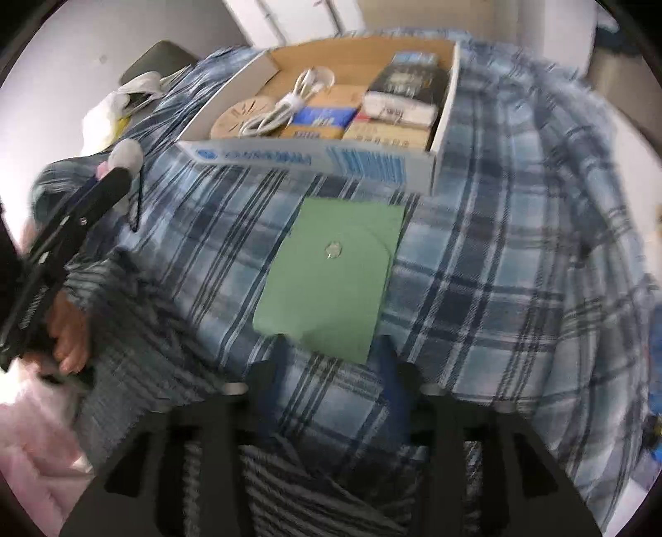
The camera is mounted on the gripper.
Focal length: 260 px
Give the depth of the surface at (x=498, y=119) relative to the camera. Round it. 15 cm
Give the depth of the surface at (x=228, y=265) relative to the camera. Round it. 17 cm
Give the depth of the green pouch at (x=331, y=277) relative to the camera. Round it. 15 cm
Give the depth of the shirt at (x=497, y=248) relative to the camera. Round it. 12 cm
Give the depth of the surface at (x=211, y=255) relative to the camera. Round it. 18 cm
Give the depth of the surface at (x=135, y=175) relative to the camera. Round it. 11 cm
